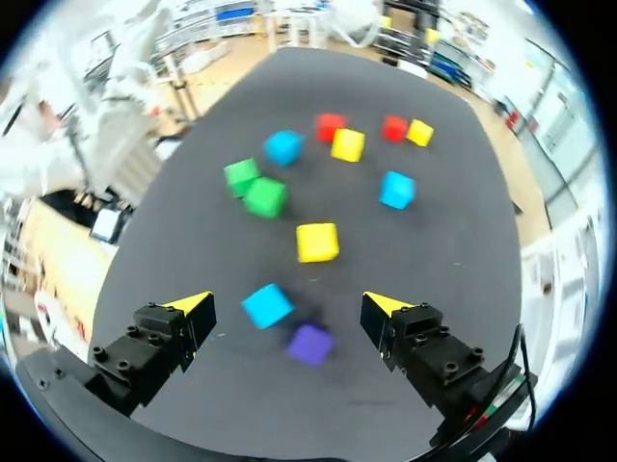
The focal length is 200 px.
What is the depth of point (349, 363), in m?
0.165
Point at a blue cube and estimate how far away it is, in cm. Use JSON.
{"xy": [266, 307], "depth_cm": 16.2}
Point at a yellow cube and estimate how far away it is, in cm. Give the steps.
Location: (318, 241)
Edge pixels: (298, 243), (337, 241)
Size in pixels = sqrt((337 - 298)**2 + (243 - 241)**2) = 39 px
Physical size ~ 3.7 cm
Distance from the camera = focal length * physical size / size in pixels = 200 * 3.7 / 39 = 19.0 cm
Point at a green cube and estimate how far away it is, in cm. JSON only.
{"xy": [241, 173], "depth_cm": 22.2}
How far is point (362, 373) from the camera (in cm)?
15.9
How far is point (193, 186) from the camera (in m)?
0.253
